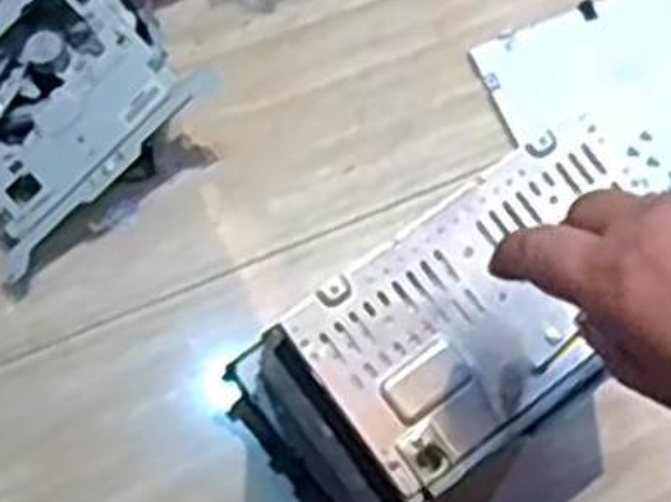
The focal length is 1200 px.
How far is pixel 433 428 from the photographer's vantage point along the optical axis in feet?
1.719

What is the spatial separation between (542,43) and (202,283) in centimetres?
28.2

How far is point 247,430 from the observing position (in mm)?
718

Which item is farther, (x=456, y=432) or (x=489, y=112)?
(x=489, y=112)

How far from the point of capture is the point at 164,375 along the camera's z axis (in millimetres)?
731

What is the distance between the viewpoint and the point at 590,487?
2.304 feet

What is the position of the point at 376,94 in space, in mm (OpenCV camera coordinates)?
(28, -105, 801)

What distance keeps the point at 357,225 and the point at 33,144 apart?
0.687 feet

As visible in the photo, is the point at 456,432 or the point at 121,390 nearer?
the point at 456,432

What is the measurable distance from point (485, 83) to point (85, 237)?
0.282 m

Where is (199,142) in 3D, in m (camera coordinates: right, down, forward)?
(-0.090, -0.072, 0.786)

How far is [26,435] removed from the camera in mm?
712

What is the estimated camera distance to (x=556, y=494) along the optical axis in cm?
70.0

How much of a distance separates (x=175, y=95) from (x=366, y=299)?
9.94 inches

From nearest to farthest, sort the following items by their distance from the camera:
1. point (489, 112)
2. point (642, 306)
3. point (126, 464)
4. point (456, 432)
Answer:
point (642, 306), point (456, 432), point (126, 464), point (489, 112)

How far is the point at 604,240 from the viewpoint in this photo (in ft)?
1.314

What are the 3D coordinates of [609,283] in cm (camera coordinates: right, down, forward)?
(8.8, 1.0, 38.4)

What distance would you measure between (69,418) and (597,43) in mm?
425

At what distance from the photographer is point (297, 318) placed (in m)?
0.528

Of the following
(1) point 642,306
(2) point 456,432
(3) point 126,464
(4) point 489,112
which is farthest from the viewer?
(4) point 489,112

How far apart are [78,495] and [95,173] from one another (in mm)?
193

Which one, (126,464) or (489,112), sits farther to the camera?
(489,112)

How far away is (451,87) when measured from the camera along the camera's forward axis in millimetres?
798
